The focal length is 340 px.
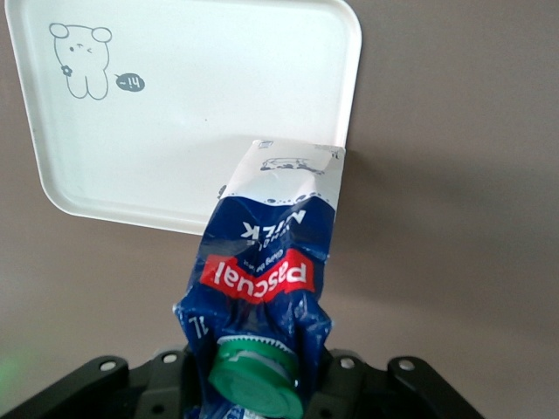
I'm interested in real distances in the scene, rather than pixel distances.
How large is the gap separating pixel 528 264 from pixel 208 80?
34.4 cm

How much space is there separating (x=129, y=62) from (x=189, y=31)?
0.213 feet

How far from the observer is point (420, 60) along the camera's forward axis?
0.270m

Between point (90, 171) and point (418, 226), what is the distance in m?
0.339

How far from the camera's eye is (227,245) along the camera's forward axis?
0.493 feet

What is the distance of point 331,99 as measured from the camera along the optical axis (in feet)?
0.952

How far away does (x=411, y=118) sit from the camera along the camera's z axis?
11.29 inches

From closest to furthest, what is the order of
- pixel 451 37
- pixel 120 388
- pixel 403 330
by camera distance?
pixel 120 388 < pixel 451 37 < pixel 403 330

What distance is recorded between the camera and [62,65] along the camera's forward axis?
0.316m

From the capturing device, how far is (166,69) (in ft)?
0.994

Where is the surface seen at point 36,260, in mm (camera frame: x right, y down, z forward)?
(-303, 61, 413)

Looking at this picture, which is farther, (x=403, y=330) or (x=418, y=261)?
(x=403, y=330)

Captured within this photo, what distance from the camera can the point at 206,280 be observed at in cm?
13.1

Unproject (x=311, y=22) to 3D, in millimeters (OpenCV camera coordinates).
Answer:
(24, -152, 271)

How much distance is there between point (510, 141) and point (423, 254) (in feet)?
0.408

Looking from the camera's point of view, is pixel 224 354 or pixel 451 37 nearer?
pixel 224 354

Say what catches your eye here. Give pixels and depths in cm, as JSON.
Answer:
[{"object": "milk", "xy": [272, 263], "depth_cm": 14.1}]

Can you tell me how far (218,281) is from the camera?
5.23 inches
